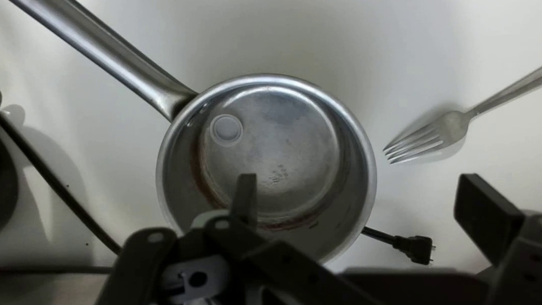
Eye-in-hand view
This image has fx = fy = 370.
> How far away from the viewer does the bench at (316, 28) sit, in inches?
12.2
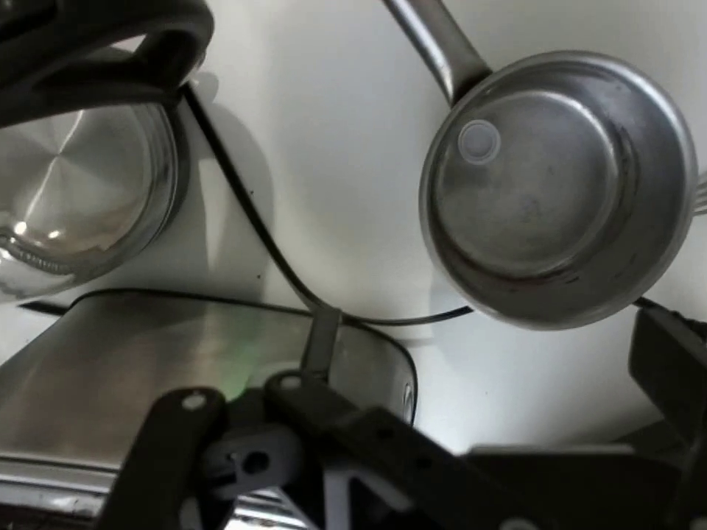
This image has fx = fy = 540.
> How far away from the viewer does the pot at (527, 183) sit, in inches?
14.7
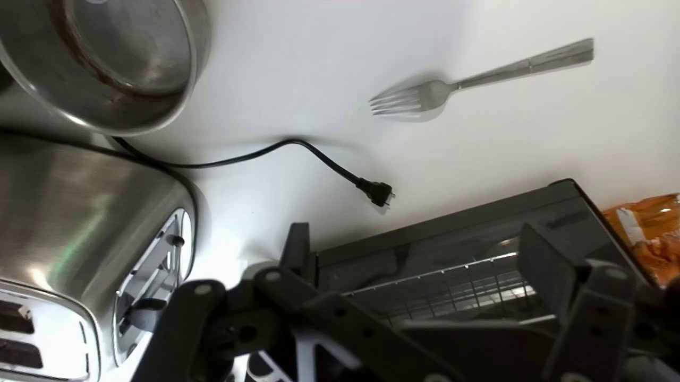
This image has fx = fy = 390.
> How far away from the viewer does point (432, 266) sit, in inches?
17.5
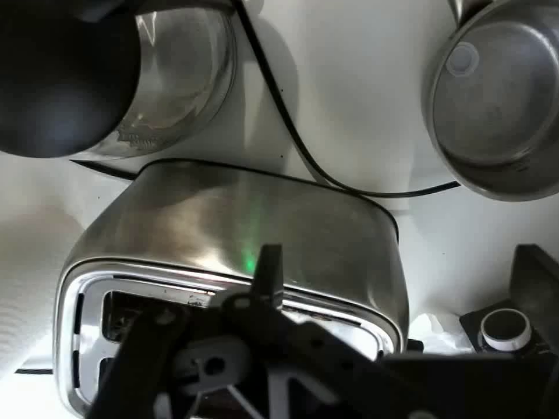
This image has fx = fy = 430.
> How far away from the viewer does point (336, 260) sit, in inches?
11.6
